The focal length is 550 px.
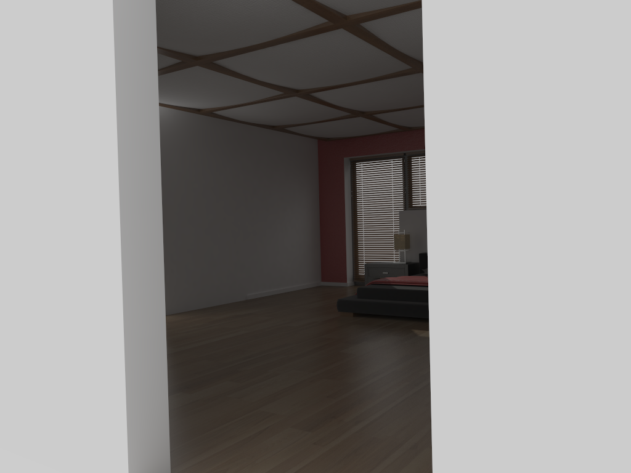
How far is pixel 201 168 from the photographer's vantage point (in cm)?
692

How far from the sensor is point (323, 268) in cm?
916

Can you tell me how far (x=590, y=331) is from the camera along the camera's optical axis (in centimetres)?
116

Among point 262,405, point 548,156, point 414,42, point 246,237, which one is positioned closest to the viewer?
point 548,156

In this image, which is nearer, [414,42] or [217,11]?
[217,11]

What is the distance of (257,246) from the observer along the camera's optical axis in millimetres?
7810

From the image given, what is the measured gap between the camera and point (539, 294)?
47.9 inches

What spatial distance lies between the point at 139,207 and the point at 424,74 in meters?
1.24

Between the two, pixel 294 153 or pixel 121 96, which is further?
pixel 294 153

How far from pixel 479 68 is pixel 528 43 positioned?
0.11 metres

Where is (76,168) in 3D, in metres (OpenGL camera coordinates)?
(-0.95, 0.27, -2.16)

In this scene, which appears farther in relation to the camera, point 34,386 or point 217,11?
point 217,11

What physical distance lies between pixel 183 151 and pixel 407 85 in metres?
2.86

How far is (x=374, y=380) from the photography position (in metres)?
3.50

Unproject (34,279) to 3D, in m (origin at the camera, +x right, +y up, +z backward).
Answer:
(-1.21, -0.18, -2.36)

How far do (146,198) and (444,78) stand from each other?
4.20ft

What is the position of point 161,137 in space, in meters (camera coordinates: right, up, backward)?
(-1.80, 1.16, -6.39)

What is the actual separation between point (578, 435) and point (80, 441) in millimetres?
1872

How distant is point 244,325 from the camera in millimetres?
5610

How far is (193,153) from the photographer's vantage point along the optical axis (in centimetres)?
680

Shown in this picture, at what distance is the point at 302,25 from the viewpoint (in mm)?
3734

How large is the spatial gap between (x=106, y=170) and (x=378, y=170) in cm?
697

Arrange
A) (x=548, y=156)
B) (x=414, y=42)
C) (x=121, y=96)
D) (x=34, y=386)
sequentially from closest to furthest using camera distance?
(x=548, y=156), (x=121, y=96), (x=34, y=386), (x=414, y=42)
